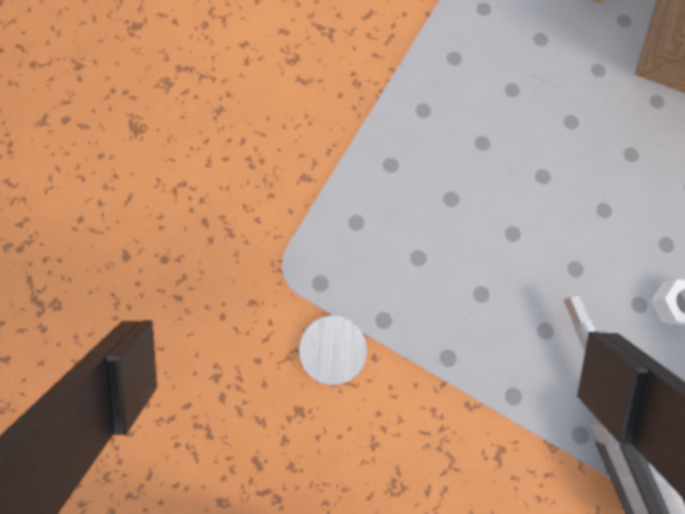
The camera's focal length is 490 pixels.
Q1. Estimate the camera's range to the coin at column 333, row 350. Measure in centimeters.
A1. That's 18.3 cm.

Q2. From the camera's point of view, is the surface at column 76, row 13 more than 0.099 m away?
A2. yes

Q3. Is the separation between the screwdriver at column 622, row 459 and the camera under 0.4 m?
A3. yes

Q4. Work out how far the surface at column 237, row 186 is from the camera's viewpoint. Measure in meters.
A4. Estimated at 0.197 m.

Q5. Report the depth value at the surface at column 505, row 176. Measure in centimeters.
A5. Somewhere near 20.1 cm.

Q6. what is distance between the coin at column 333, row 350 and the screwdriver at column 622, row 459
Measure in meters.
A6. I'd say 0.105 m.

